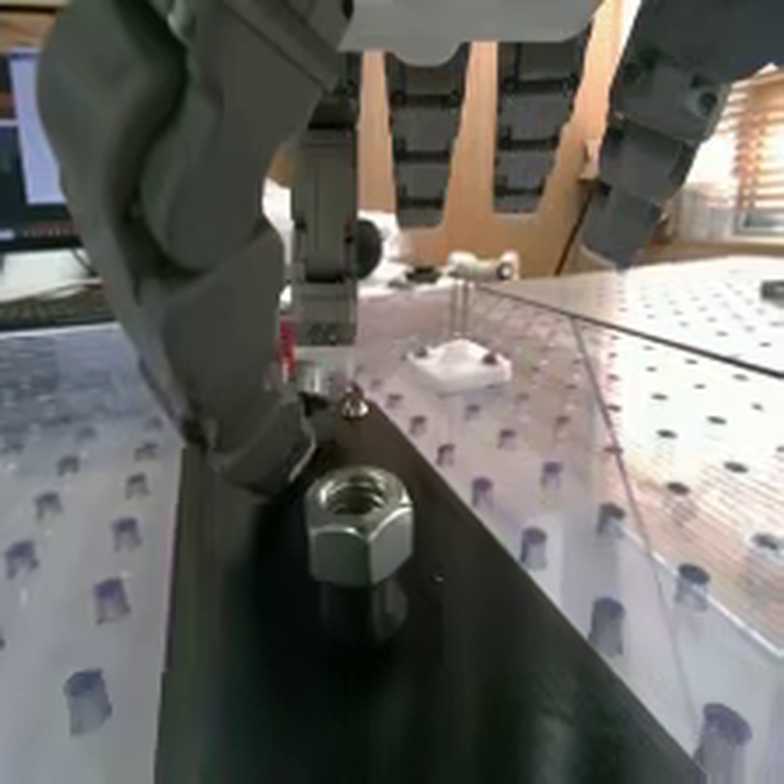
> Which direction, right or left, is a sideways-moving arm going if it passes over the large hex nut located at (362, 519) before the monitor?
[A] left [B] right
[A] left
> Which way should a virtual pan shift the view, right or left, so that the monitor drifts toward the edge?
[A] right [B] left
[A] right
